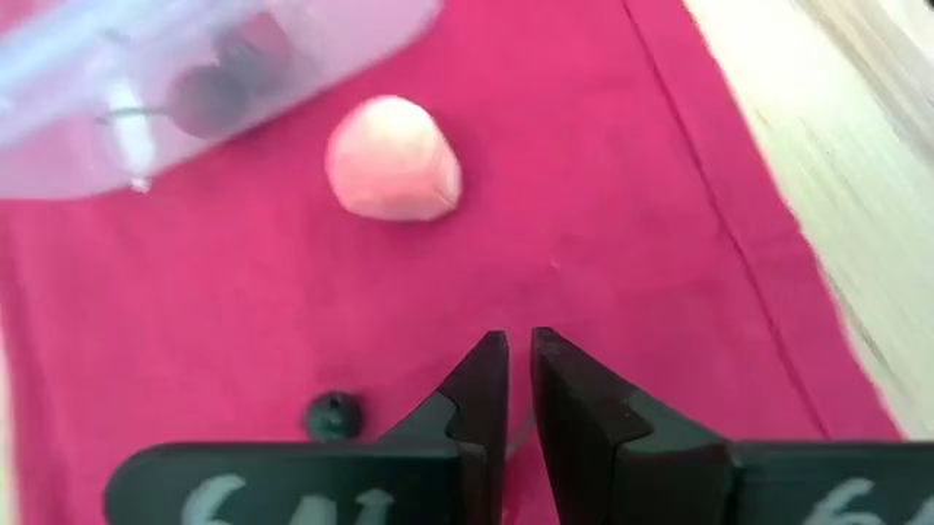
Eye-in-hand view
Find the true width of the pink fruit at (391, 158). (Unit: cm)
3.2 cm
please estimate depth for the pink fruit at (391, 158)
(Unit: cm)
11.0 cm
